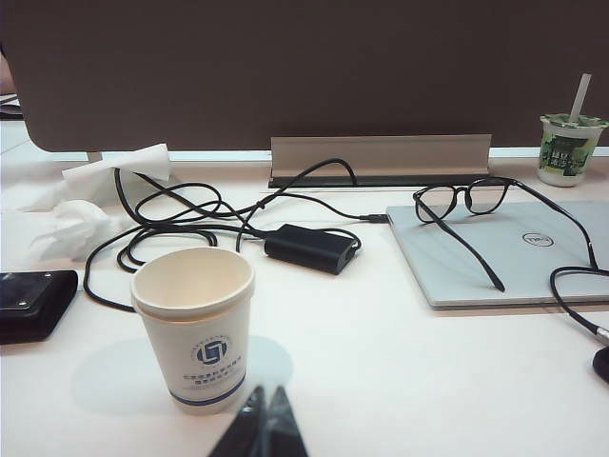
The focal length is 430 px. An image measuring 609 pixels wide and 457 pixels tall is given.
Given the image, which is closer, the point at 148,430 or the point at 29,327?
the point at 148,430

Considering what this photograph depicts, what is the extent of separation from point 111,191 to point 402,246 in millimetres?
406

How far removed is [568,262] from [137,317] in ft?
1.383

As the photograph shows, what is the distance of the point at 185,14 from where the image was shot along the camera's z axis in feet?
2.147

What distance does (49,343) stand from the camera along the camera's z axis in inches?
13.99

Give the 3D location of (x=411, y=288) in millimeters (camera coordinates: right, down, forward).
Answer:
(97, 57, 424)

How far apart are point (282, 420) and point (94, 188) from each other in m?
0.588

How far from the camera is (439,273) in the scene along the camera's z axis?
0.424 metres

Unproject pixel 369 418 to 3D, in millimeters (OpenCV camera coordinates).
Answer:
(38, 125, 288)

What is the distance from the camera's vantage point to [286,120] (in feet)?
2.439

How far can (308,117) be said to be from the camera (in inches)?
29.20

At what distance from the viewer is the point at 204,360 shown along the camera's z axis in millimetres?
263

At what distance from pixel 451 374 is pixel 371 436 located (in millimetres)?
84

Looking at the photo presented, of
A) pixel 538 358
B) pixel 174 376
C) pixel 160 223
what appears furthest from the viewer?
pixel 160 223

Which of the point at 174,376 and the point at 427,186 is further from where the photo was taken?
the point at 427,186

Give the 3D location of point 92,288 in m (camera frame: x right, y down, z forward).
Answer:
(-0.216, 0.057, 0.426)

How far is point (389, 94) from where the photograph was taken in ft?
2.374

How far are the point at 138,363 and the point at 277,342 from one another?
108 millimetres

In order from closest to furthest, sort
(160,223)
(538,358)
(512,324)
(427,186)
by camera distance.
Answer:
1. (538,358)
2. (512,324)
3. (160,223)
4. (427,186)

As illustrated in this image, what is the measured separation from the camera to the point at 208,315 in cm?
24.6

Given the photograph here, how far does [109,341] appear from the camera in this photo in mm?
357

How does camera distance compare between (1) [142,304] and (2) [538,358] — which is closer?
(1) [142,304]

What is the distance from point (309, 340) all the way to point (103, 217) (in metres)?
0.320
